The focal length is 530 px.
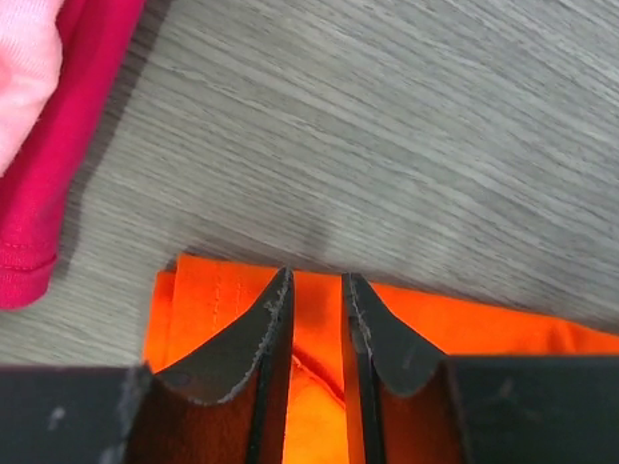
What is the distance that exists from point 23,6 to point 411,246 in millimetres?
123

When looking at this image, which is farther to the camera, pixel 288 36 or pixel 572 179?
pixel 572 179

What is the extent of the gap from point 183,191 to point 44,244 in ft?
0.13

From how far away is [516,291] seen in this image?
18.0cm

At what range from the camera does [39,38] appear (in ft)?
0.36

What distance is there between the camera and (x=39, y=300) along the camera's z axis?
164 mm

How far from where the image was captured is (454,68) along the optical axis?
0.15 meters

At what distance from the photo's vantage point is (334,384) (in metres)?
0.18

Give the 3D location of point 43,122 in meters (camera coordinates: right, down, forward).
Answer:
(-0.065, -0.027, 0.129)

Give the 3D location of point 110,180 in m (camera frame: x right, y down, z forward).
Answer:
(-0.058, -0.015, 0.155)

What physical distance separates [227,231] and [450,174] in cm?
7.2

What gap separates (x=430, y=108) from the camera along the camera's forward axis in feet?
0.52

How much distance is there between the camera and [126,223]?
15.9 cm

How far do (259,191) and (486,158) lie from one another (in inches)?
2.85

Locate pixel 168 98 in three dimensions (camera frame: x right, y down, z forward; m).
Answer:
(-0.040, -0.038, 0.149)

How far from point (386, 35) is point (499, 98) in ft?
0.13

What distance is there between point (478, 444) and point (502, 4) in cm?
14.9

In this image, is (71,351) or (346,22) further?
(71,351)

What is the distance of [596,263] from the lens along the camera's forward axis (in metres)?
0.18

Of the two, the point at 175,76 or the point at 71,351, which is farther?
the point at 71,351

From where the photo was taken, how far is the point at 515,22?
0.15m
